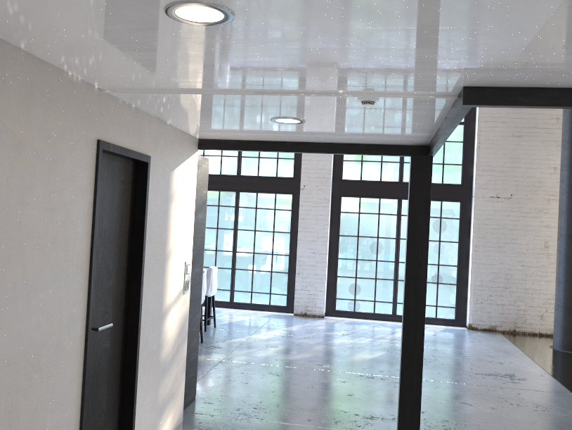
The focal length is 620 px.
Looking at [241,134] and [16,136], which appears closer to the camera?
[16,136]

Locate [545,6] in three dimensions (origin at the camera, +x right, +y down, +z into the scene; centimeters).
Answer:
(74, -59, 179)

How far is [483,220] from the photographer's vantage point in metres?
10.8

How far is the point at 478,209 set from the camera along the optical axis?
35.6 ft

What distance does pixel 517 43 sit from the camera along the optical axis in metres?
2.15

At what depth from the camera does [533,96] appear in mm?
2762

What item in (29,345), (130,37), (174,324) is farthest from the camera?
(174,324)

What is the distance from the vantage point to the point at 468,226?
11129 millimetres

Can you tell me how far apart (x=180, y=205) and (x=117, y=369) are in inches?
54.1

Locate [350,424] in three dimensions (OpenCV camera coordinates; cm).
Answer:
(53, 174, 521)

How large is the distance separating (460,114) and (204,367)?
476 centimetres

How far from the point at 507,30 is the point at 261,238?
983cm

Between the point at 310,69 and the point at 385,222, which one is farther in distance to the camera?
the point at 385,222

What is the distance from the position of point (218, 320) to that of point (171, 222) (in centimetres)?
596

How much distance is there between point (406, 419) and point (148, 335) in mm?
1996

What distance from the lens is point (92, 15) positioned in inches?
80.7

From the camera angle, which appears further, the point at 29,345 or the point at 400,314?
the point at 400,314

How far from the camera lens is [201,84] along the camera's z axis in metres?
3.02

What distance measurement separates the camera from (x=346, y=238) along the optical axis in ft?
37.7

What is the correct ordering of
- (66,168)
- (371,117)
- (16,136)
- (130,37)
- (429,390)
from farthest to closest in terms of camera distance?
(429,390), (371,117), (66,168), (16,136), (130,37)

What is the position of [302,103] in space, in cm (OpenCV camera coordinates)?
(9, -60, 336)

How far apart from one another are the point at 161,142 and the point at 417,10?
8.67 ft

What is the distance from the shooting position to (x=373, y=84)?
9.32 feet
